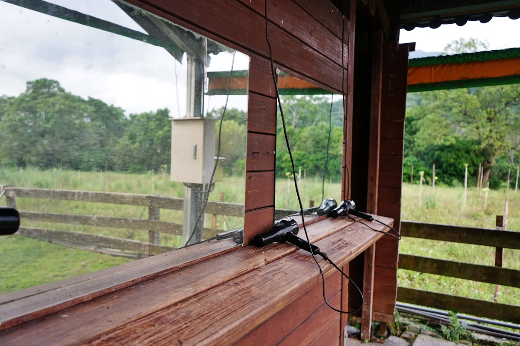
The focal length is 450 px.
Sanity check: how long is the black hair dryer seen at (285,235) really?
0.25 m
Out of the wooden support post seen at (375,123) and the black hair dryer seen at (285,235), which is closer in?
the black hair dryer
